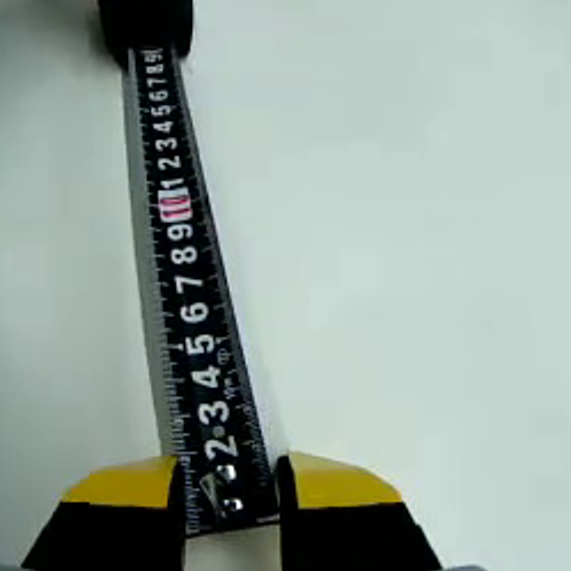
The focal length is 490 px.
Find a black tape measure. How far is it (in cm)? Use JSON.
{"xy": [196, 361], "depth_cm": 13.5}
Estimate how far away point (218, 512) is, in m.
0.108
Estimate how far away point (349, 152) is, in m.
0.191
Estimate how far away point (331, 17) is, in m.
0.251
